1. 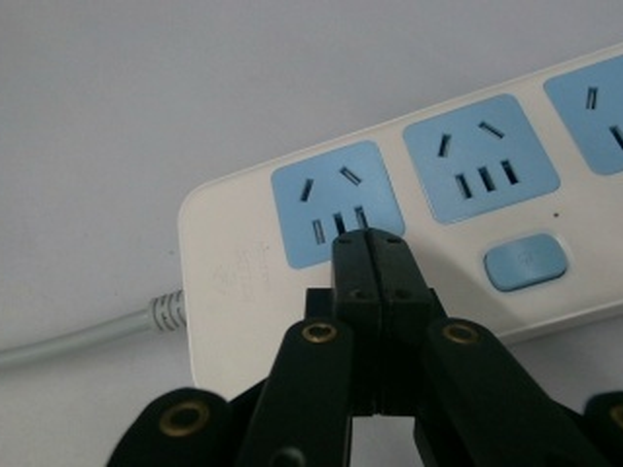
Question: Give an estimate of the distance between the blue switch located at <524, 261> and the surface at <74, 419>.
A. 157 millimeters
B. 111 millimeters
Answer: A. 157 millimeters

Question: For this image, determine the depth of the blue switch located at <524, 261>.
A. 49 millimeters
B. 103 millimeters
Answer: B. 103 millimeters

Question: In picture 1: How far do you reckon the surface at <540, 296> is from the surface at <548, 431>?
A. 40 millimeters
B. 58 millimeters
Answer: B. 58 millimeters

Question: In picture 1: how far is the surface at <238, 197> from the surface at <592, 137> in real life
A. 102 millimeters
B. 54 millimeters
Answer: A. 102 millimeters

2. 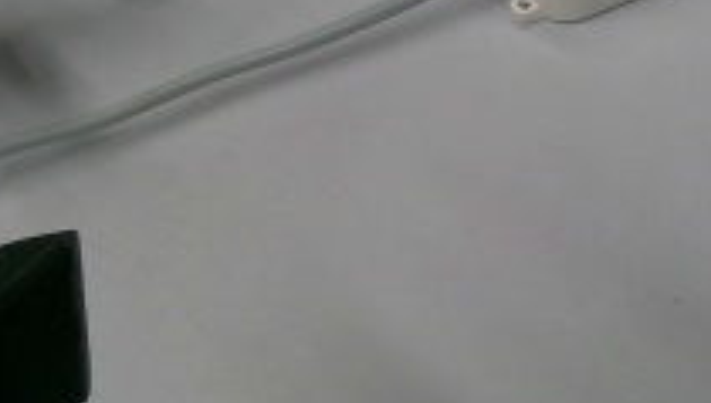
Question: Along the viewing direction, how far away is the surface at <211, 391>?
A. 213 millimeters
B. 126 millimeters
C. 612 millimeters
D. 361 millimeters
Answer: A. 213 millimeters

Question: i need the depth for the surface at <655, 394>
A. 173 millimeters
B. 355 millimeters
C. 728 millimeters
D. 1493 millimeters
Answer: A. 173 millimeters

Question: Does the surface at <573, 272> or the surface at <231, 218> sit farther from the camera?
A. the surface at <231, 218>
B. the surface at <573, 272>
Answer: A. the surface at <231, 218>

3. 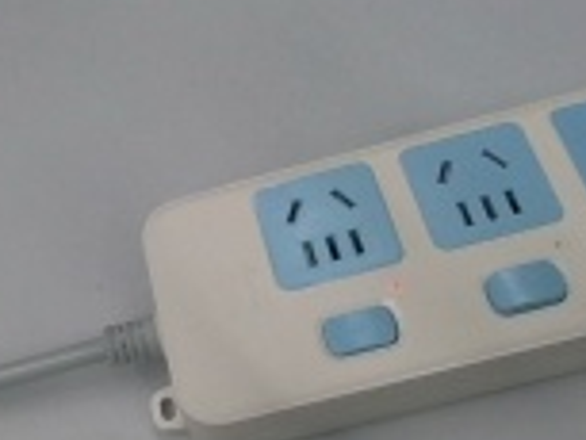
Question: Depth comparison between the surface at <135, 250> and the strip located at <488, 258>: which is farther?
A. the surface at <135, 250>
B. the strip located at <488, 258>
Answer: A. the surface at <135, 250>

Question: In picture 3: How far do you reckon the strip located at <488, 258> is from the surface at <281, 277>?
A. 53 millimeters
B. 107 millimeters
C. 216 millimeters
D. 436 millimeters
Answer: A. 53 millimeters

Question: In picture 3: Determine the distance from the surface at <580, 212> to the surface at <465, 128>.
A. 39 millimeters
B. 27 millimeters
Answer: A. 39 millimeters

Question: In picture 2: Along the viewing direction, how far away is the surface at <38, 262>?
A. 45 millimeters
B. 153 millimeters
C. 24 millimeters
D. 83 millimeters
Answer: D. 83 millimeters

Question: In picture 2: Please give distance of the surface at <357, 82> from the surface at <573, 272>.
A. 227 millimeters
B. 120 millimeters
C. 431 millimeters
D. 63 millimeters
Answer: B. 120 millimeters

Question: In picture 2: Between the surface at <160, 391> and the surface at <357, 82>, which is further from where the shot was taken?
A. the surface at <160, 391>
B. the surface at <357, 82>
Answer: B. the surface at <357, 82>

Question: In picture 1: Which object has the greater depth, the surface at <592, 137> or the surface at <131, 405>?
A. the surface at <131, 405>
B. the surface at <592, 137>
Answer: A. the surface at <131, 405>

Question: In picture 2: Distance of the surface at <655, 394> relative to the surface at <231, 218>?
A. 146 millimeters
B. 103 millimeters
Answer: A. 146 millimeters

